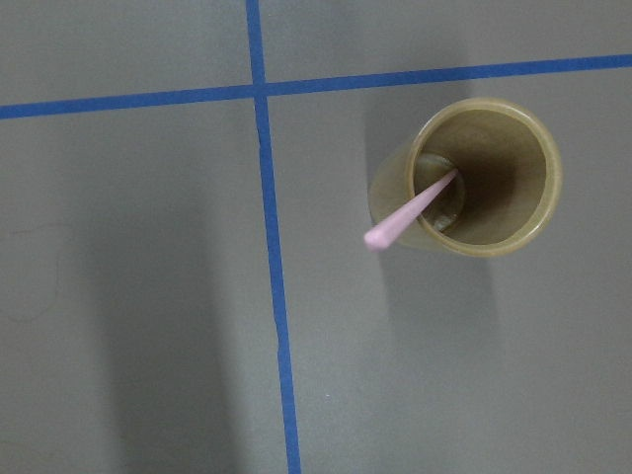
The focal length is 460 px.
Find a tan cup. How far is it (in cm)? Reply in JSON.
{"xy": [499, 202], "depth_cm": 28.6}
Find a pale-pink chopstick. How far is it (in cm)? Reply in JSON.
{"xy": [378, 239], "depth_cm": 14.8}
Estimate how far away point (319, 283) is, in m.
0.356
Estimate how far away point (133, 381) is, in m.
0.354
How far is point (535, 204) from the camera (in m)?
0.240
